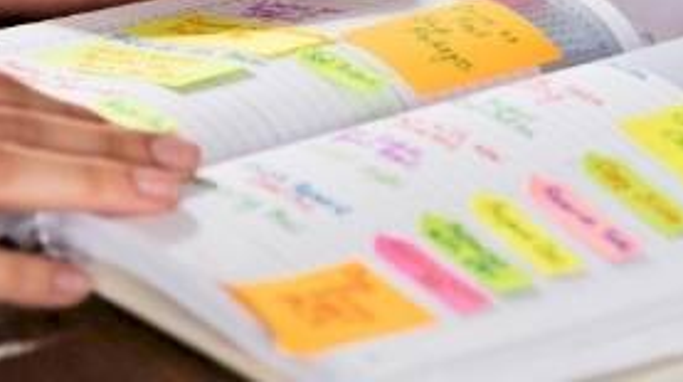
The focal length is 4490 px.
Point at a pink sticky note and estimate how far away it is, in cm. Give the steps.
Pixel: (430, 274)
Opposite edges: (376, 237), (482, 309)
Span in the image = √((482 − 376)² + (309 − 237)²) = 128 px
Physical span ≈ 2.9 cm
Depth = focal length × physical span ÷ span in the image = 4490 × 2.9 ÷ 128 = 101.7 cm
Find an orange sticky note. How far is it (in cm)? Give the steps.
Pixel: (457, 45)
Opposite edges: (348, 40), (551, 43)
Span in the image = √((551 − 348)² + (43 − 40)²) = 203 px
Physical span ≈ 5.2 cm
Depth = focal length × physical span ÷ span in the image = 4490 × 5.2 ÷ 203 = 115.0 cm
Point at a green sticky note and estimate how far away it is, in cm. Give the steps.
Pixel: (472, 255)
Opposite edges: (420, 218), (521, 289)
Span in the image = √((521 − 420)² + (289 − 218)²) = 123 px
Physical span ≈ 2.9 cm
Depth = focal length × physical span ÷ span in the image = 4490 × 2.9 ÷ 123 = 105.9 cm
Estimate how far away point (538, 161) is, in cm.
107.7
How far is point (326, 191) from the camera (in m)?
1.059
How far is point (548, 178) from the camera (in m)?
1.071
